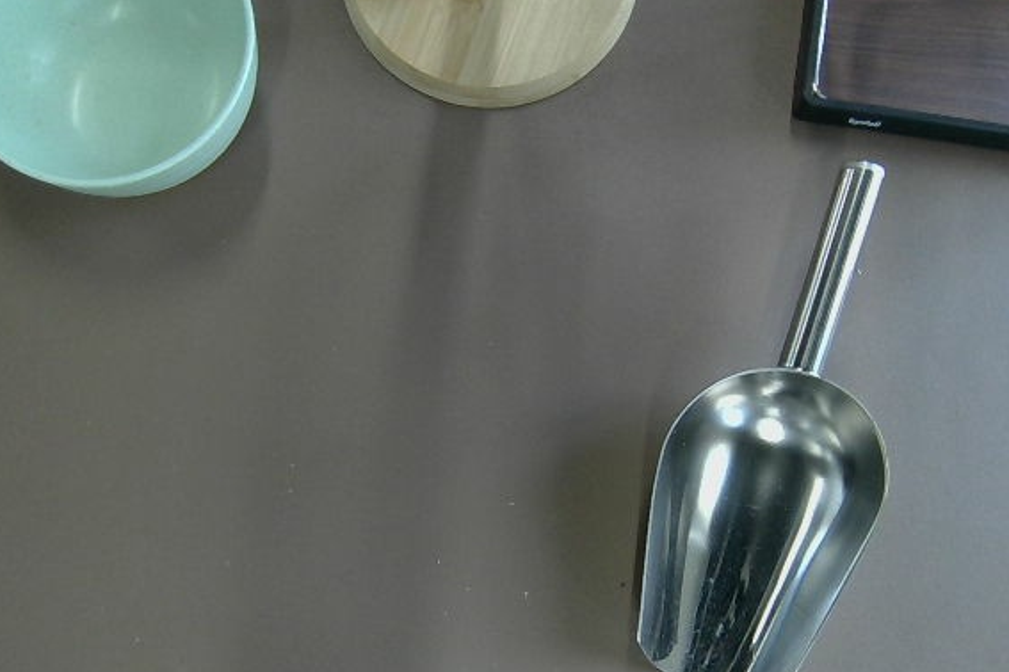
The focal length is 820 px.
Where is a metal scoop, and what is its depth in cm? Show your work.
Location: (771, 482)
Opposite edges: (711, 388), (886, 475)
Apparent span = sqrt((886 - 711)^2 + (475 - 388)^2) = 195 px
Actual span: about 8.3 cm
Depth = focal length * actual span / apparent span = 820 * 8.3 / 195 = 34.9 cm
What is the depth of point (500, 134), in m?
0.410
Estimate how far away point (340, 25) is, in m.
0.416
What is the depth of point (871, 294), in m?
0.401
